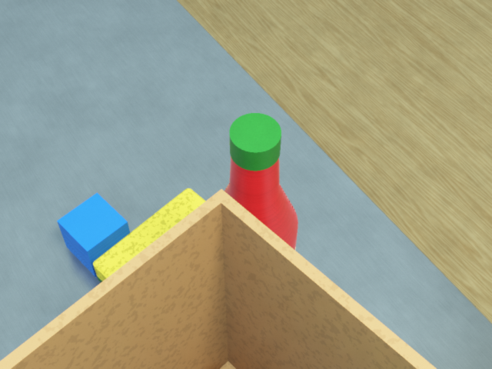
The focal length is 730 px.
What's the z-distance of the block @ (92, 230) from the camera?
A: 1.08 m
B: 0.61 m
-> B
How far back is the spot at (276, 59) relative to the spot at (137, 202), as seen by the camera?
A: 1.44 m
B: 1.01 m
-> A
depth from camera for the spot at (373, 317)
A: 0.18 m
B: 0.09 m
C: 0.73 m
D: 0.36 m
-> D
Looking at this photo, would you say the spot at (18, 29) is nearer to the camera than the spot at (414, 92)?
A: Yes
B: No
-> A
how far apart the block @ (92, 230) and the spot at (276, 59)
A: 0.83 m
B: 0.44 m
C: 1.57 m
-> C
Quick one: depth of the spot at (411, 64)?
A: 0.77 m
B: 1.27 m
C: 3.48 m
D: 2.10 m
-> D
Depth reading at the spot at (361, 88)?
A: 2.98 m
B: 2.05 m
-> B
